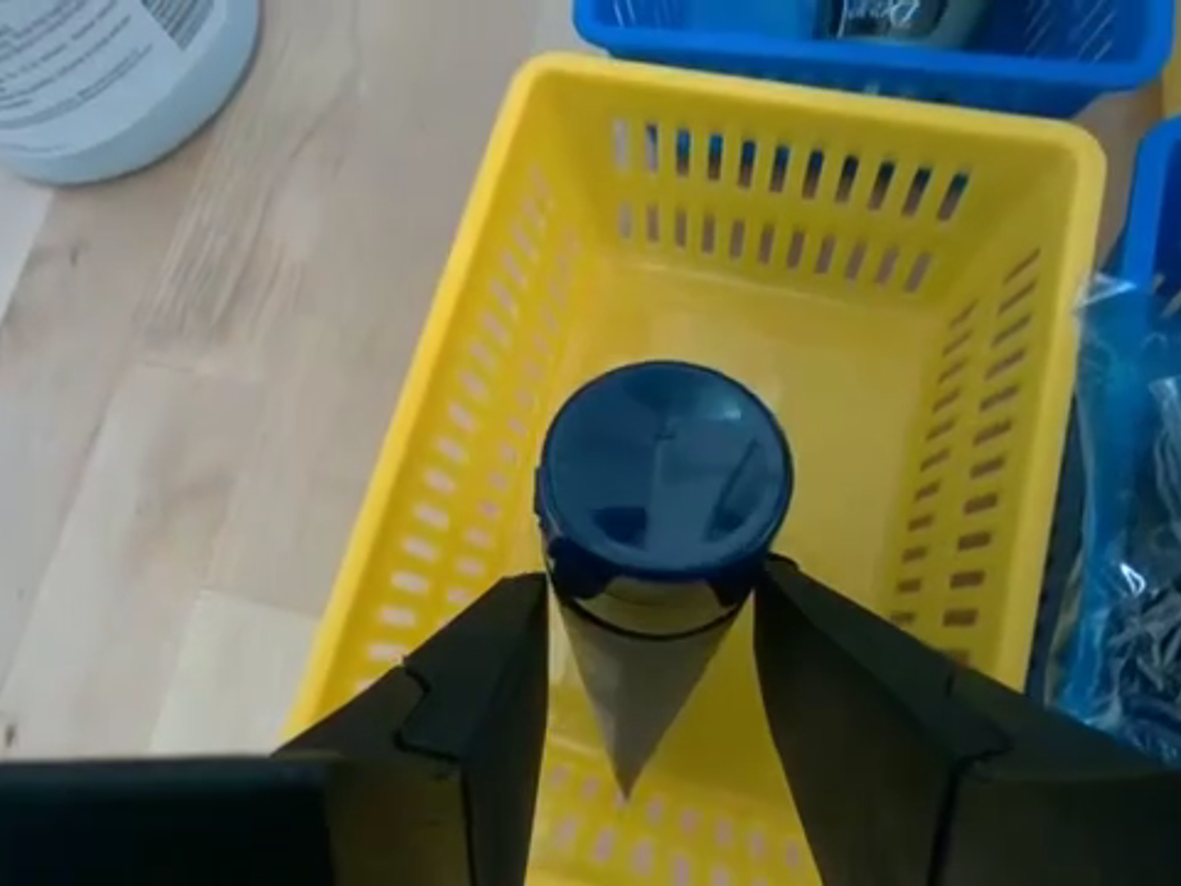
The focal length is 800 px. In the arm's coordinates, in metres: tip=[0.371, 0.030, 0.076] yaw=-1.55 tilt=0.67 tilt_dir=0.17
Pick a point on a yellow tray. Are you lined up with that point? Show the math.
Yellow tray: at (820, 242)
Spot straight below the gripper: (646, 590)
Gap right in the picture ≈ 0.041 m
Gap up in the picture ≈ 0.087 m
Picture right, in the arm's axes = (cos(yaw), sin(yaw)) = (cos(-1.55), sin(-1.55)) = (0.021, -1.000)
Picture up, in the arm's axes = (-sin(yaw), cos(yaw)) = (1.000, 0.021)
Move = gap right × picture right + gap up × picture up = 0.041 × (0.021, -1.000) + 0.087 × (1.000, 0.021) = (0.088, -0.039) m
Goal = tip + move = (0.371, 0.030) + (0.088, -0.039) = (0.459, -0.009) m
Length of the move = √(0.088² + (-0.039)²) = 0.096 m
Lined up (within 0.02 m)? 0.096 ≥ 0.02, so no
